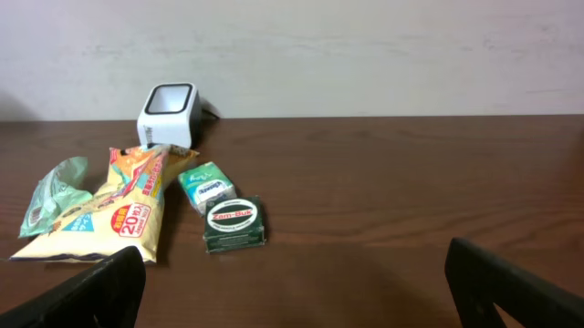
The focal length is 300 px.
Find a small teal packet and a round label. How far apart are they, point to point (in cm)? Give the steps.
Small teal packet: pixel (56, 196), depth ≈ 34.5 cm
Round label: pixel (232, 215), depth ≈ 32.6 cm
Difference across the image ≈ 21.2 cm
Depth difference = 34.5 − 32.6 = 1.9 cm
Distance = √(difference across the image² + depth difference²) = √(21.2² + 1.9²) = 21.3 cm
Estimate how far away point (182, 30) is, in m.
0.538
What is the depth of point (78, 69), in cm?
58.9
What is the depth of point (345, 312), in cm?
25.1
